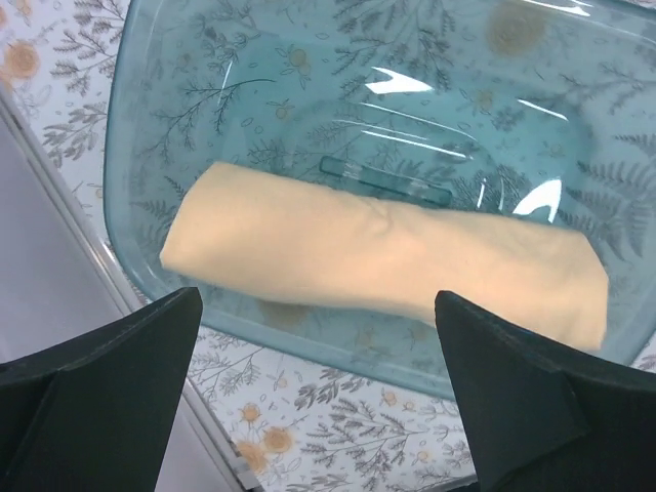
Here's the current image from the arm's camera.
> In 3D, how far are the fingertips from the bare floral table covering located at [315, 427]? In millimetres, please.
279 mm
